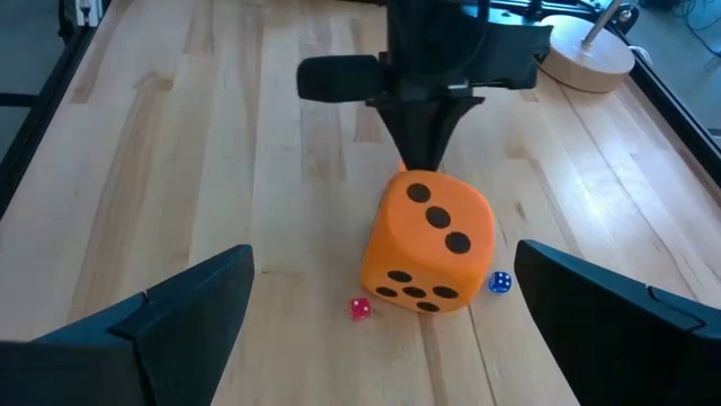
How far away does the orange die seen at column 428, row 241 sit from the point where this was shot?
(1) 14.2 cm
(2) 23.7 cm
2
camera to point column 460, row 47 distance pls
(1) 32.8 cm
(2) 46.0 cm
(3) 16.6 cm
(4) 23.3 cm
4
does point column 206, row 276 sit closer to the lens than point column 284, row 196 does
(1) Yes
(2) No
1
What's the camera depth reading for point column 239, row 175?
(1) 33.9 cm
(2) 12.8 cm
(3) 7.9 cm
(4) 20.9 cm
1
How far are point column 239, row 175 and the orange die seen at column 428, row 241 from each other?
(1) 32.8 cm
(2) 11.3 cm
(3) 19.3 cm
3
